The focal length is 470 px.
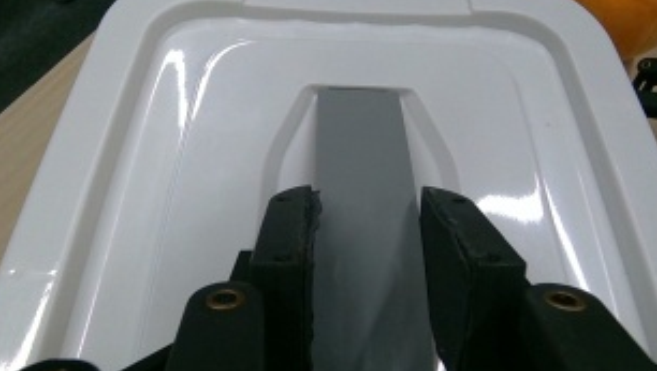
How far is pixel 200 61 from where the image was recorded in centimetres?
15.9

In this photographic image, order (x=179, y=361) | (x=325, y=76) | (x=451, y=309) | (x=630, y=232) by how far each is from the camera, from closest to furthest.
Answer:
(x=179, y=361), (x=451, y=309), (x=630, y=232), (x=325, y=76)

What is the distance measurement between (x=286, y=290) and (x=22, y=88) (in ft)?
5.13

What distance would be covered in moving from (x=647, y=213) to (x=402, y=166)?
0.06m

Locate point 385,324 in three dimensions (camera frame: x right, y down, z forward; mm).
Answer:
(11, 27, 88)

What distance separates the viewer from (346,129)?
0.390 feet

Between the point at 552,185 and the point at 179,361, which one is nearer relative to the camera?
the point at 179,361

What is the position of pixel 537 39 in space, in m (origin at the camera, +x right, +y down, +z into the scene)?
(0.073, -0.051, 0.164)

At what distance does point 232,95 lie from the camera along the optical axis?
0.496ft

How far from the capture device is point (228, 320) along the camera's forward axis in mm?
64

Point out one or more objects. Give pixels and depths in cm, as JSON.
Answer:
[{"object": "flat grey handle strip", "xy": [361, 161], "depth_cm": 11.1}]

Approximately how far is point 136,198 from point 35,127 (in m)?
0.32

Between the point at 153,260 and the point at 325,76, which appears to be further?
the point at 325,76

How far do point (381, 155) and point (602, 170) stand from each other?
0.06 m

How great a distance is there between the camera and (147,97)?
0.14m

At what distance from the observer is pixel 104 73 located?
0.445 ft

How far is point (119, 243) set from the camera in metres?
0.11

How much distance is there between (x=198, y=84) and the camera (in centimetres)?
15.3
